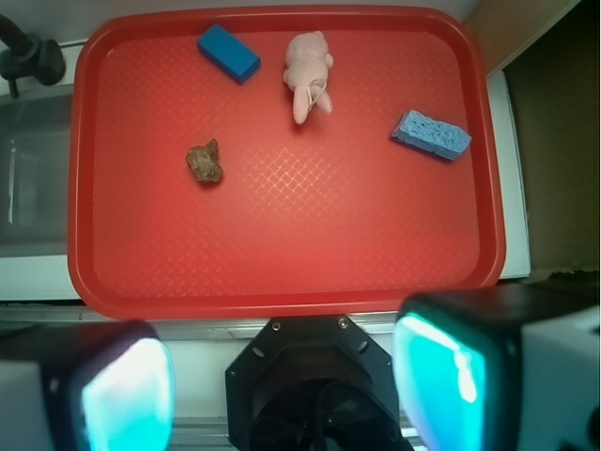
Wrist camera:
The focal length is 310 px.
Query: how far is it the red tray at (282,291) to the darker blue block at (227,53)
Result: around 24.4 centimetres
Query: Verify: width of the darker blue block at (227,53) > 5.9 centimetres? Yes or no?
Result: no
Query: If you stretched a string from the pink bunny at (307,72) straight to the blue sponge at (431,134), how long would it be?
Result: around 13.3 centimetres
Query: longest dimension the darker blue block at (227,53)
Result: around 6.6 centimetres
